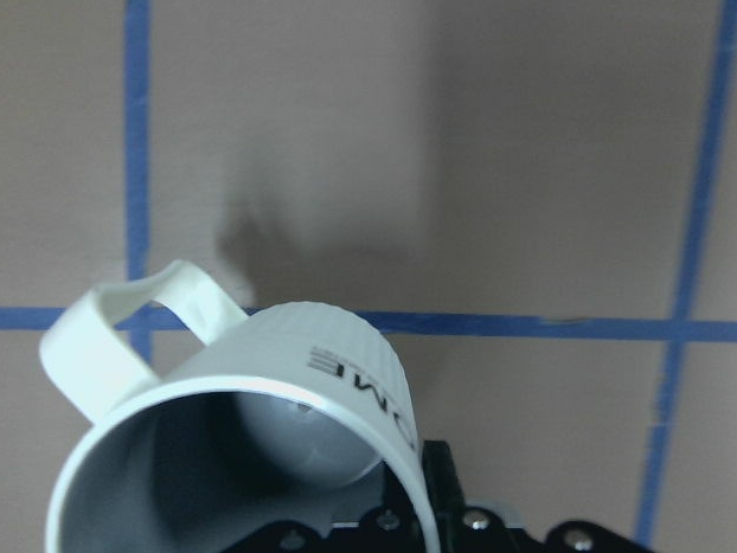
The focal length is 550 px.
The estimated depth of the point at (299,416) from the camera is 21 centimeters.
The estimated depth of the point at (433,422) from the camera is 25 centimeters.
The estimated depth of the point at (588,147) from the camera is 23 centimeters.
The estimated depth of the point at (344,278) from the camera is 24 centimeters.
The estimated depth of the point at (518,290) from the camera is 24 centimeters.
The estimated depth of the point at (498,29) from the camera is 23 centimeters.
